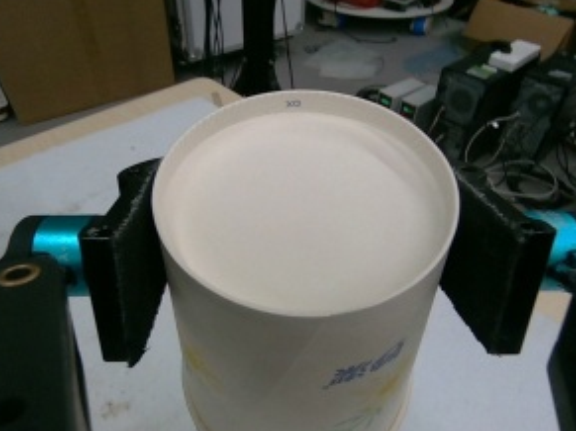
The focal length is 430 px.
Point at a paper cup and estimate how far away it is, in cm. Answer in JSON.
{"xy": [305, 194], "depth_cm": 8.8}
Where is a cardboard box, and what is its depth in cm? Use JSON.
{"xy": [521, 12], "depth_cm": 214.3}
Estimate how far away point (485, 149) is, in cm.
161.3
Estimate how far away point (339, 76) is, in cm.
227.1
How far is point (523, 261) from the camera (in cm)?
7.4
